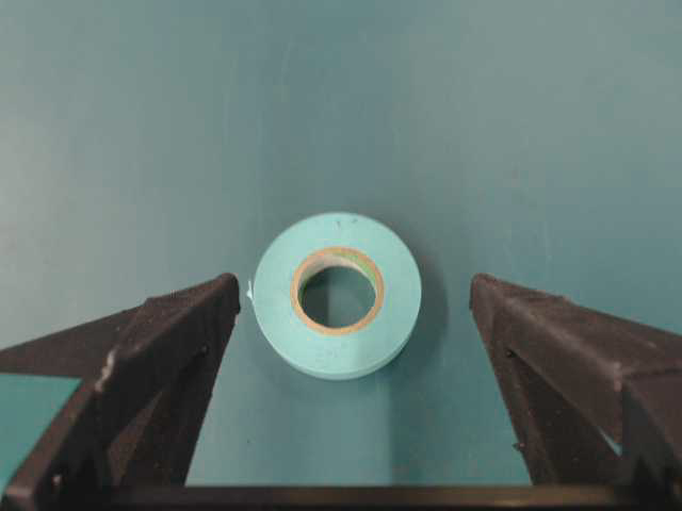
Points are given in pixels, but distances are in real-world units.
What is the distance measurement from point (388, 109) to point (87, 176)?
0.370 ft

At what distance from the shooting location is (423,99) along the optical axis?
25.7cm

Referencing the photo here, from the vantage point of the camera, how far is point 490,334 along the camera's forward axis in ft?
0.460

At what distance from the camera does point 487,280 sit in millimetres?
143

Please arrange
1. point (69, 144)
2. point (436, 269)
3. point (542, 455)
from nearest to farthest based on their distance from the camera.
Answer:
point (542, 455), point (436, 269), point (69, 144)

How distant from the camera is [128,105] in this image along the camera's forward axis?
26.2cm

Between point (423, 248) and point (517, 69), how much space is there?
3.18 inches

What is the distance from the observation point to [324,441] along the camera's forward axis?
0.217 m

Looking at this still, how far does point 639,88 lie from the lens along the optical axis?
0.254 m

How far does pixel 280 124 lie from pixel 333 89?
0.079 ft

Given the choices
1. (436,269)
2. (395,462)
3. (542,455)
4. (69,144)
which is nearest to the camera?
(542,455)

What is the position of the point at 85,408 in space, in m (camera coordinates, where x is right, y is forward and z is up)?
(-0.030, 0.082, -0.017)

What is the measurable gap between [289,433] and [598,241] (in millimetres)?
122

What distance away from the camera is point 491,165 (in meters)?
0.246

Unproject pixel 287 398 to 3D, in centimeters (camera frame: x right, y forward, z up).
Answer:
(-1.6, 22.2, -4.3)

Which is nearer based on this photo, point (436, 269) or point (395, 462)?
point (395, 462)

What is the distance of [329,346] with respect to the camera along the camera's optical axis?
8.48 inches

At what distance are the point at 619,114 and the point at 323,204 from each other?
0.112 meters

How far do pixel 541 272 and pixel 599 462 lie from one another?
12.1 cm

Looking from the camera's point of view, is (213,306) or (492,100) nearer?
(213,306)

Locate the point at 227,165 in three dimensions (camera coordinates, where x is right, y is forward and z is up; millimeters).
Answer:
(-40, 251, 36)

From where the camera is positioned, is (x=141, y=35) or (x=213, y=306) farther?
(x=141, y=35)

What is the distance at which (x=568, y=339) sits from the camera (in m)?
0.104
